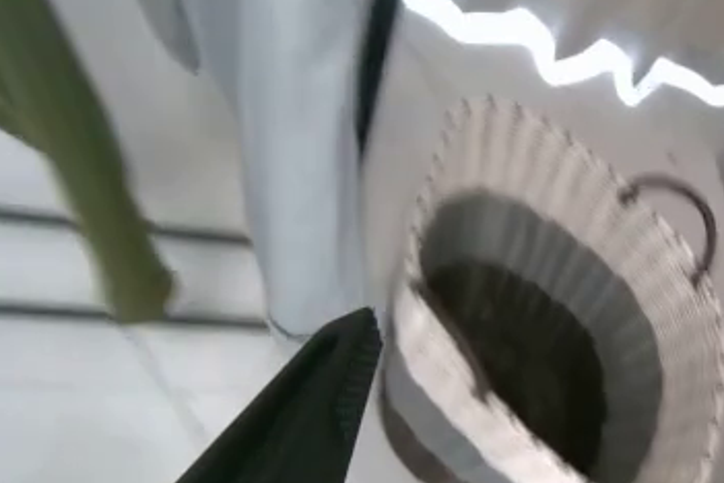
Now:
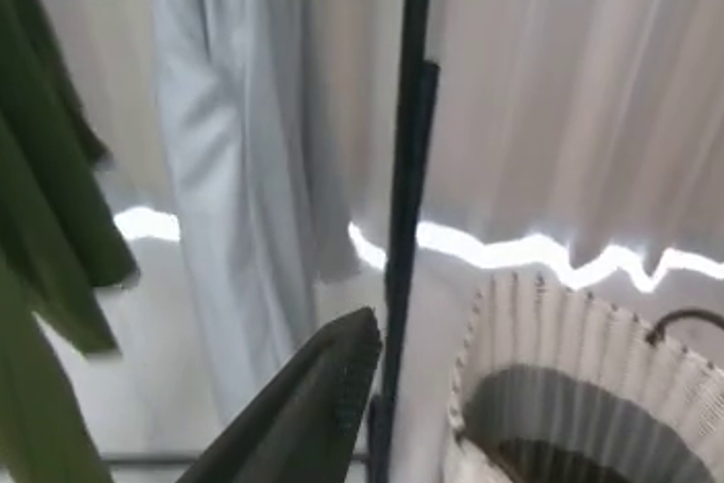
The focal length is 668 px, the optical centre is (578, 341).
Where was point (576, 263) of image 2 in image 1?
[560, 54]
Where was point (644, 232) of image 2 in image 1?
[639, 34]
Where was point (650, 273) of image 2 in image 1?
[637, 82]
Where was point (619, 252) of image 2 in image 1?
[609, 50]
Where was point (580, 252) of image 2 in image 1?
[566, 44]
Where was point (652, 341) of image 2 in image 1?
[624, 200]
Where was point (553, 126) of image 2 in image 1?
out of view
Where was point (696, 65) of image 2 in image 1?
out of view
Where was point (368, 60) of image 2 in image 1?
out of view
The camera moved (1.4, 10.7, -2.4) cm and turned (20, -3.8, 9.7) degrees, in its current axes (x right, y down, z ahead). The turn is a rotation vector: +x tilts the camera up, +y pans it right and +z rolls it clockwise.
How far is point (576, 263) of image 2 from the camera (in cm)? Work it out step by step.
In image 1: (560, 54)
Lens distortion: small
With the camera's turn undone = (560, 54) rotated by (-20, 3.8, -9.7) degrees = (579, 305)
Disparity in y = 305 - 263 = 42 px
Pixels from centre = 305 - 341 = -36 px
Depth = (focal length * move down - pixels from centre * move ahead) / disparity = (668 * 10.7 - (-36) * (-2.4)) / 42 = (7147.6 - 86.4) / 42 = 7061.2 / 42 = 168.1 cm
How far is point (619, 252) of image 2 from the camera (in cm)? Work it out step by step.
In image 1: (609, 50)
Lens distortion: small
With the camera's turn undone = (609, 50) rotated by (-20, 3.8, -9.7) degrees = (623, 294)
Disparity in y = 294 - 252 = 42 px
Pixels from centre = 294 - 341 = -47 px
Depth = (focal length * move down - pixels from centre * move ahead) / disparity = (668 * 10.7 - (-47) * (-2.4)) / 42 = (7147.6 - 112.8) / 42 = 7034.8 / 42 = 167.5 cm
